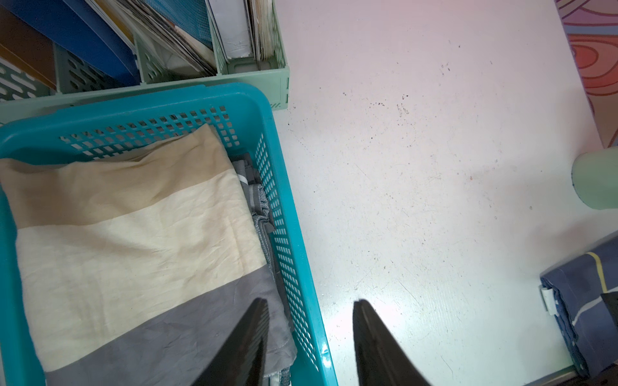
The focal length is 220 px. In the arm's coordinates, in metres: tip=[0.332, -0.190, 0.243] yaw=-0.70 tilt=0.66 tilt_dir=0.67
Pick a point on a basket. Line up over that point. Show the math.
Basket: at (200, 96)
Spot straight below the gripper: (289, 263)
Error right in the image ≈ -0.095 m
Error up in the image ≈ 0.161 m
Image right, in the arm's axes = (cos(yaw), sin(yaw)) = (cos(-0.70), sin(-0.70)) = (0.765, -0.644)
Image up, in the arm's axes = (-sin(yaw), cos(yaw)) = (0.644, 0.765)
Move = error right * image right + error up * image up = -0.095 * (0.765, -0.644) + 0.161 * (0.644, 0.765) = (0.031, 0.184) m
Target = tip + move = (0.332, -0.190) + (0.031, 0.184) = (0.363, -0.006) m
Distance to move = sqrt(0.031^2 + 0.184^2) = 0.187 m
Already lined up (within 0.02 m)? 0.187 >= 0.02, so no
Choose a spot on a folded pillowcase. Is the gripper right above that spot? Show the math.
Folded pillowcase: at (133, 251)
Spot straight below the gripper: (289, 263)
Error right in the image ≈ -0.163 m
Error up in the image ≈ 0.015 m
Image right, in the arm's axes = (cos(yaw), sin(yaw)) = (cos(-0.70), sin(-0.70)) = (0.765, -0.644)
Image up, in the arm's axes = (-sin(yaw), cos(yaw)) = (0.644, 0.765)
Move = error right * image right + error up * image up = -0.163 * (0.765, -0.644) + 0.015 * (0.644, 0.765) = (-0.115, 0.116) m
Target = tip + move = (0.332, -0.190) + (-0.115, 0.116) = (0.217, -0.074) m
Distance to move = sqrt((-0.115)^2 + 0.116^2) = 0.163 m
Lined up (within 0.02 m)? 0.163 >= 0.02, so no
